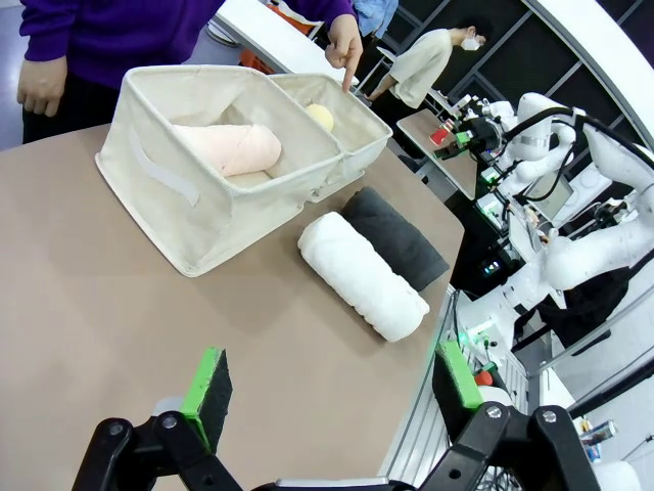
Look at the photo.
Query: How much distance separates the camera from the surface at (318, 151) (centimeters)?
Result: That's 57.2 cm.
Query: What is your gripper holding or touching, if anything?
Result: My gripper isn't holding or touching anything.
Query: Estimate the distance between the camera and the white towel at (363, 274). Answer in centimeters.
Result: Estimated at 50.5 cm.
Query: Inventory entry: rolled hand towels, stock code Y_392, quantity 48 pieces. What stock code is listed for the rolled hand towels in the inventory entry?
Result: The stock code listed for the rolled hand towels is Y_392.
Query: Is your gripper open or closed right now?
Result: Open
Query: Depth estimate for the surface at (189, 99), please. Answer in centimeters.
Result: Roughly 47.3 cm from the viewpoint.
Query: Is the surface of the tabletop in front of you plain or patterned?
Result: Plain
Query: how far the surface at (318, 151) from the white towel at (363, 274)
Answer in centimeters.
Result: About 21.0 cm apart.
